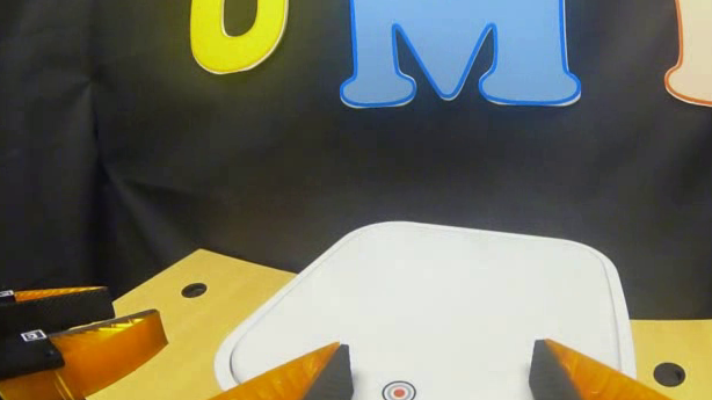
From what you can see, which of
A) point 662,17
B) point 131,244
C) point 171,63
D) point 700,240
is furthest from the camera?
point 131,244

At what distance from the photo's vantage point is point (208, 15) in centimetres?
66.3

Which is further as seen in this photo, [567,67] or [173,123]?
[173,123]

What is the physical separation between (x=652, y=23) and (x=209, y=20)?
0.815 metres

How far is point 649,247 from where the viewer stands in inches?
19.48

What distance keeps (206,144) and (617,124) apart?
79.2 cm

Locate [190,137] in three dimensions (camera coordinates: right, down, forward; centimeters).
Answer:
(-38.9, -15.8, 79.5)

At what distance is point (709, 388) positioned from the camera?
1.036ft

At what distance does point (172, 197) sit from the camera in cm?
90.2

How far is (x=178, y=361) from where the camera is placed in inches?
21.89

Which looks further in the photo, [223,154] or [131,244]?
[131,244]

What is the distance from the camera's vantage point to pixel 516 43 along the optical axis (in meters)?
0.455

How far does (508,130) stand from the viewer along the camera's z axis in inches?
20.32

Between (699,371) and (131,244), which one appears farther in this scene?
(131,244)

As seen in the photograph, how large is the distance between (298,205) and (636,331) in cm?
72.2

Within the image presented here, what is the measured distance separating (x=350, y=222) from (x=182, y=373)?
0.451m

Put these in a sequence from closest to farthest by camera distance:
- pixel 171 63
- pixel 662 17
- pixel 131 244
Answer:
pixel 662 17 → pixel 171 63 → pixel 131 244

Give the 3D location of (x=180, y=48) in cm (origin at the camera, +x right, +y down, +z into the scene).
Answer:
(-42.2, -37.7, 71.6)

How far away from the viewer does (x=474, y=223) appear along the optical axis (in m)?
0.604

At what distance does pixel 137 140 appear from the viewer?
0.876 m

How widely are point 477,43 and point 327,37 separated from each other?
25.3 cm

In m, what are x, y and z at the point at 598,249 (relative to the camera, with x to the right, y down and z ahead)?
(0.409, 0.099, 0.537)

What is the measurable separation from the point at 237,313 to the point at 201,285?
17.1cm
